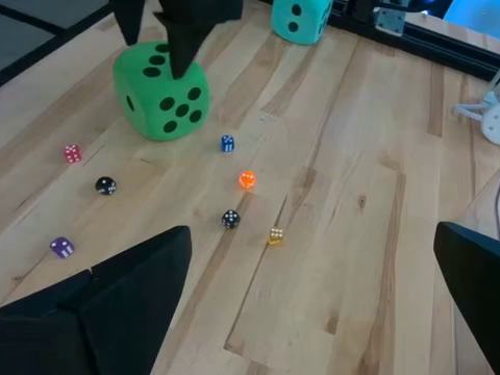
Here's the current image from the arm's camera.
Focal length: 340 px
<question>Guess how far the orange die at column 247, row 177 is from the lens.</question>
<answer>It's 0.370 m away.</answer>
<question>Measure the width of the fist-sized green die at column 164, row 102 from the image.</question>
<answer>Looks like 0.093 m.</answer>
<question>What's the 3D distance the tiny dice at column 72, row 150 to the orange die at column 247, row 177?</question>
<answer>Looks like 0.182 m.</answer>
